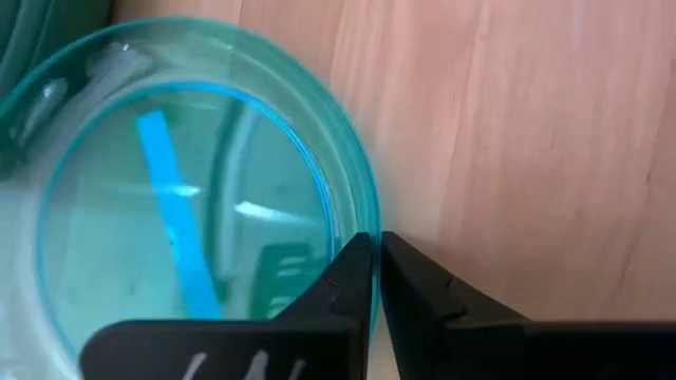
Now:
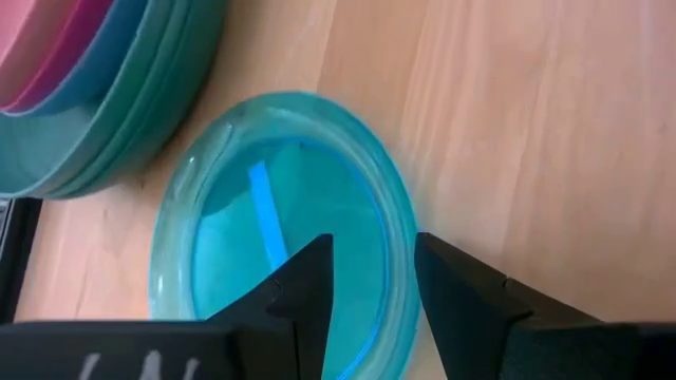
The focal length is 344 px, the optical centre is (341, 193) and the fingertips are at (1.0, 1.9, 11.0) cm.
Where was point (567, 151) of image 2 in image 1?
[501, 136]
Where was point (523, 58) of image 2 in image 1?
[453, 34]
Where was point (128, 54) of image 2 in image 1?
out of view
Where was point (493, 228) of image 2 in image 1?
[428, 214]
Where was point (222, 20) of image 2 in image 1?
out of view
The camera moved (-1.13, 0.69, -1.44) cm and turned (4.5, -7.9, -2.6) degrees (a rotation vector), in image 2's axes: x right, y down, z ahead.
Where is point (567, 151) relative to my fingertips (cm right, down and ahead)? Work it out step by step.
Match in image 1: (501, 136)
Lens distortion: small
With the camera's turn undone = (501, 136) rotated by (-4.5, 7.9, 2.6) degrees = (563, 169)
Disparity in y = 169 − 151 = 18 px
Pixels from centre = 169 − 193 = -24 px
Depth = (focal length × move down − pixels from centre × move ahead) ÷ disparity = (344 × 0.69 − (-24) × (-1.44)) ÷ 18 = (237.36 − 34.56) ÷ 18 = 202.8 ÷ 18 = 11.3 cm
Right of the camera = (x − centre x) × depth ÷ focal length = (567 − 341) × 11.3 ÷ 344 = 7.4 cm
Down from the camera = (y − centre y) × depth ÷ focal length = (151 − 193) × 11.3 ÷ 344 = -1.4 cm
From the fingertips = (right, down, depth) − fingertips = (7.4, -1.4, 11.3) − (1.0, 1.9, 11.0) = (6.4, -3.3, 0.3) cm
Would closing now pinch that exact spot? no
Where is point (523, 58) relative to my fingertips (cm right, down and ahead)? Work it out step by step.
Match in image 1: (453, 34)
Lens distortion: small, but the parallax is too slight for a reliable depth
Estimated depth ≈ 12.4 cm
Right of the camera = (x − centre x) × depth ÷ focal length = (523 − 341) × 12.4 ÷ 344 = 6.6 cm
Down from the camera = (y − centre y) × depth ÷ focal length = (58 − 193) × 12.4 ÷ 344 = -4.9 cm
From the fingertips = (right, down, depth) − fingertips = (6.6, -4.9, 12.4) − (1.0, 1.9, 11.0) = (5.6, -6.8, 1.4) cm
Would closing now pinch that exact spot? no
